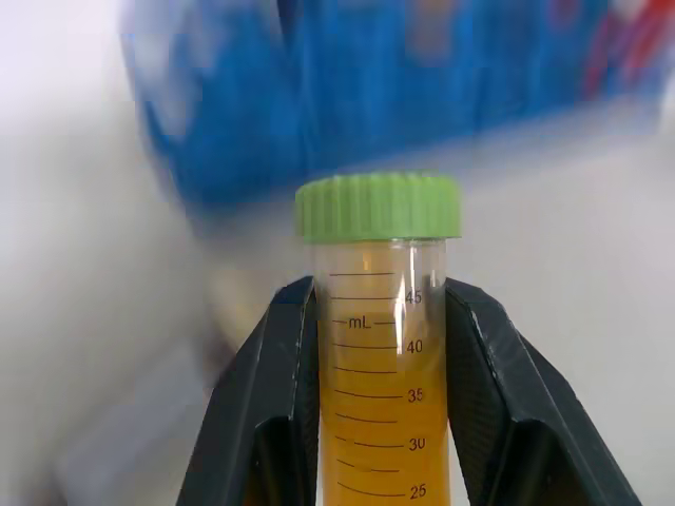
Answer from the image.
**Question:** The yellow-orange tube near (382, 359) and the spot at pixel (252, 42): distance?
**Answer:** 12.5 cm

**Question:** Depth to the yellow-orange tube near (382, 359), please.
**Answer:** 7.8 cm

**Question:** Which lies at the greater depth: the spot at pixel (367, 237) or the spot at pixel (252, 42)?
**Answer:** the spot at pixel (252, 42)

